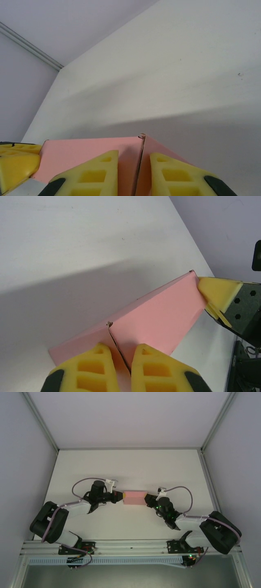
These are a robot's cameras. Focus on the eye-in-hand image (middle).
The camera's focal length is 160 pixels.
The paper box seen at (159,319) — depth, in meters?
0.110 meters
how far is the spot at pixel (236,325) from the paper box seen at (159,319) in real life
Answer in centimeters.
9.7 centimeters
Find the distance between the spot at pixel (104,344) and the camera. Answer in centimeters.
8.8 centimeters
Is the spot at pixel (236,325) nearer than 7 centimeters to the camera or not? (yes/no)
no
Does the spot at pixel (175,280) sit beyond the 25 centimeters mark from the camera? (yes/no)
no
